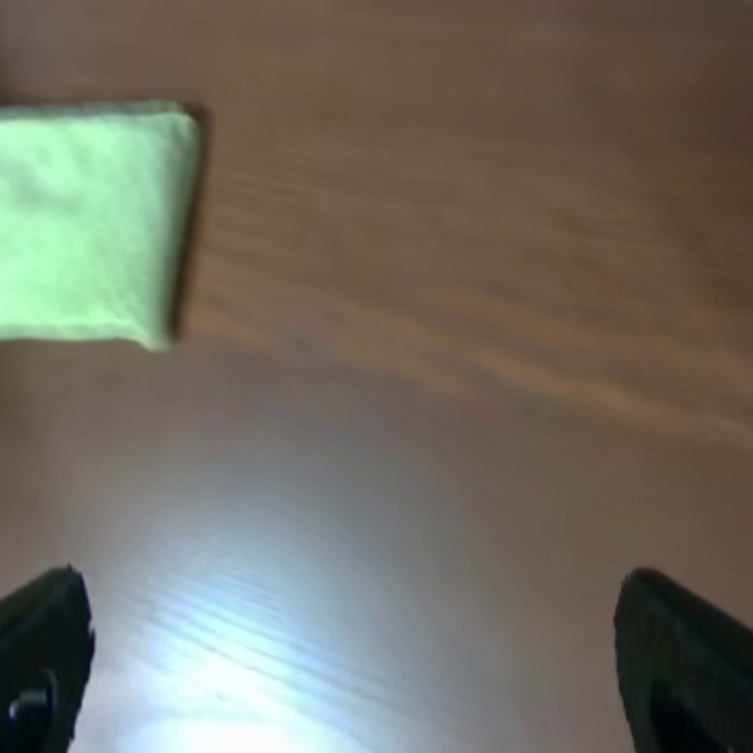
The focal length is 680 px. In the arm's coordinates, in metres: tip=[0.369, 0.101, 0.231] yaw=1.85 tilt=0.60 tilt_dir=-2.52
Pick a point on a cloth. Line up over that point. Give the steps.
Cloth: at (30, 212)
Spot straight below the gripper: (455, 510)
Gap right in the image ≈ -0.214 m
Gap up in the image ≈ 0.150 m
Image right, in the arm's axes = (cos(yaw), sin(yaw)) = (cos(1.85), sin(1.85)) = (-0.276, 0.961)
Image up, in the arm's axes = (-sin(yaw), cos(yaw)) = (-0.961, -0.276)
Move = gap right × image right + gap up × image up = -0.214 × (-0.276, 0.961) + 0.150 × (-0.961, -0.276) = (-0.085, -0.247) m
Target = tip + move = (0.369, 0.101) + (-0.085, -0.247) = (0.284, -0.146) m
Distance to move = √((-0.085)² + (-0.247)²) = 0.261 m
Already lined up (within 0.02 m)? 0.261 ≥ 0.02, so no
